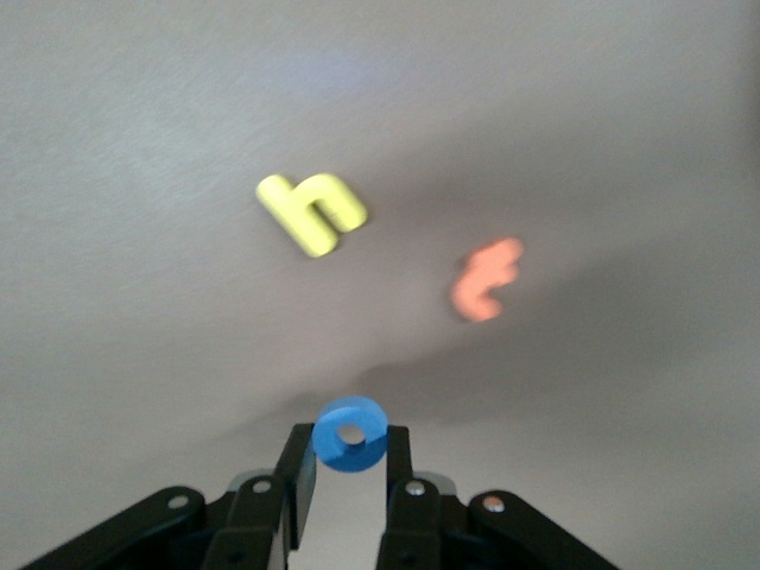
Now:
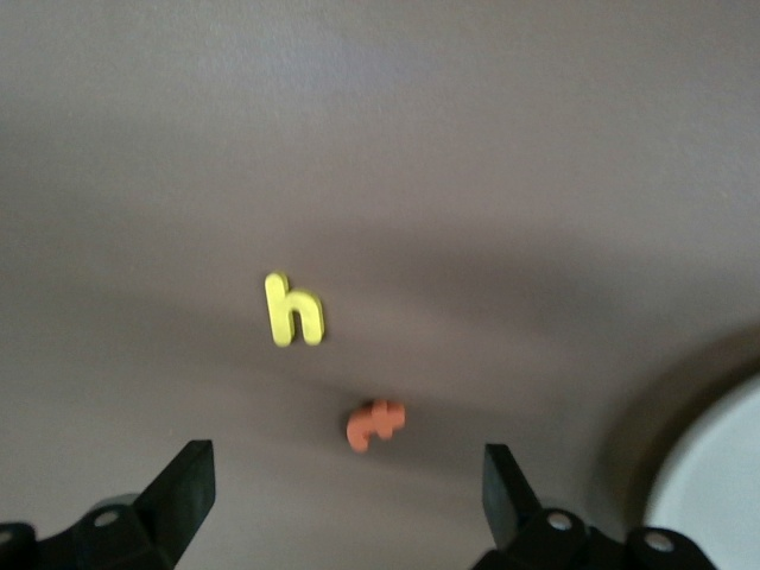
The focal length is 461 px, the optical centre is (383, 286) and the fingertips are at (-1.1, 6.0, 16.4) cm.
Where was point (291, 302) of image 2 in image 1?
[303, 196]
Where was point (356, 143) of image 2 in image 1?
out of view
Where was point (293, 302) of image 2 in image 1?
[305, 194]
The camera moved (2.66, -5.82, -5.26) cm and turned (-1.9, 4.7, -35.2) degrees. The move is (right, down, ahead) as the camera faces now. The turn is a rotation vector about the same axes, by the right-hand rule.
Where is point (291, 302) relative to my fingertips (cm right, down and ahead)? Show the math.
Same point in image 1: (303, 196)
Lens distortion: small
Without the rotation = (303, 196) rotated by (1.9, -4.7, 35.2) degrees = (338, 138)
Shift in y = 138 − 302 = -164 px
Pixels from centre = 138 − 286 = -148 px
Depth = (focal length × move down − pixels from centre × move ahead) / shift = (461 × (-5.82) − (-148) × (-5.26)) / (-164) = (-2683.02 − 778.48) / (-164) = -3461.5 / (-164) = 21.1 cm
Right of the camera = (x − centre x) × depth / focal length = (291 − 383) × 21.1 / 461 = -4.2 cm
Down from the camera = (y − centre y) × depth / focal length = (302 − 286) × 21.1 / 461 = 0.7 cm
From the fingertips = (right, down, depth) − fingertips = (-4.2, 0.7, 21.1) − (-1.1, 6.0, 16.4) = (-3.1, -5.3, 4.7) cm
Is that point where the fingertips would close? no
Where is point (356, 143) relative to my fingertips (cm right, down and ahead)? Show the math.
Same point in image 1: out of view, so can't triangulate
Depth by eye ≈ 19.5 cm
Right of the camera = (x − centre x) × depth / focal length = (356 − 383) × 19.5 / 461 = -1.1 cm
Down from the camera = (y − centre y) × depth / focal length = (143 − 286) × 19.5 / 461 = -6.0 cm
From the fingertips = (right, down, depth) − fingertips = (-1.1, -6.0, 19.5) − (-1.1, 6.0, 16.4) = (0.0, -12.0, 3.1) cm
Is that point where the fingertips would close? no
